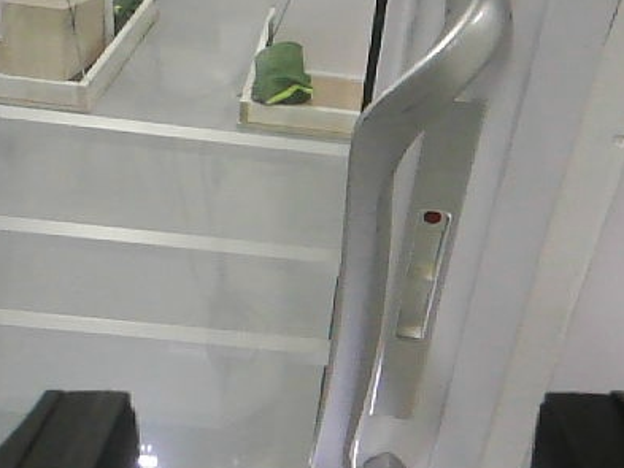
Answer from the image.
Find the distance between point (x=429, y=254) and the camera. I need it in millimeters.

416 millimeters

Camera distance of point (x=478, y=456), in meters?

0.488 meters

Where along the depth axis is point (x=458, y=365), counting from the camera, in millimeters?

456 millimeters

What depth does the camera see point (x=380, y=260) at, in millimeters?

373 millimeters

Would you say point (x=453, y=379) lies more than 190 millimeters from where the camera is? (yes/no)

yes

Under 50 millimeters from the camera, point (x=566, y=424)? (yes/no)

no

